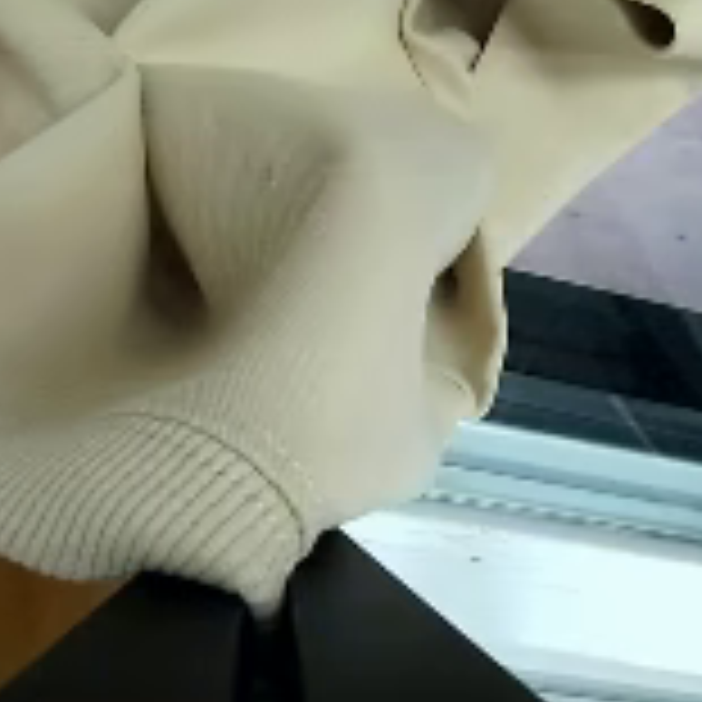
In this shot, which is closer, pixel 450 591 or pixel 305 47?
pixel 305 47

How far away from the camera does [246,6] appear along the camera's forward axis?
307 millimetres

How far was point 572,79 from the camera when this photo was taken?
0.350 meters

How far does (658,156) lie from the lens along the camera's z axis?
1.272ft

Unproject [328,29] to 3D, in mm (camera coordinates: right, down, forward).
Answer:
(-7, -99, 325)

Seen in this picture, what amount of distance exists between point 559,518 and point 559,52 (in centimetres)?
19.8

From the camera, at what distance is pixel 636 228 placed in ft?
1.306

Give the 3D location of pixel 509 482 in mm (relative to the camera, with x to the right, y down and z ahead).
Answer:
(66, 55, 437)

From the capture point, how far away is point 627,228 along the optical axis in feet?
1.304

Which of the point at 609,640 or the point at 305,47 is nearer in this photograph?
the point at 305,47

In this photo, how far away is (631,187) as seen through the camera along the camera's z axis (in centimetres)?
39.1

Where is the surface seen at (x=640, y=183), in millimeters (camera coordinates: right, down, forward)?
(104, -60, 391)

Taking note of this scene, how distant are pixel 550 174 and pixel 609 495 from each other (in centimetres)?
15.4

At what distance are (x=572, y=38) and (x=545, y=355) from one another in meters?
0.125

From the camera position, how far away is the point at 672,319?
16.42 inches

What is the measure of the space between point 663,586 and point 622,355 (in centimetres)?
12.1

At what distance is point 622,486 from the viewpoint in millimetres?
447

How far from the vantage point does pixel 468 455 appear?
0.428m

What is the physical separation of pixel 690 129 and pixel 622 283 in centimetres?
5.9

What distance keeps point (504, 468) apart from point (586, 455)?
0.112 feet
